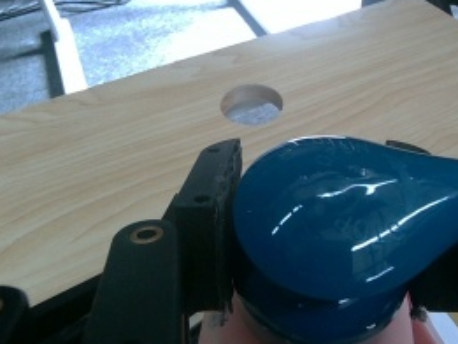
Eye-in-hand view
is the blue teardrop-shaped cap thinner than 4 in across
Return a boolean.
Answer: True
Looking at this photo, what's the depth of the blue teardrop-shaped cap? I need it in inches. Round it.
Answer: 3
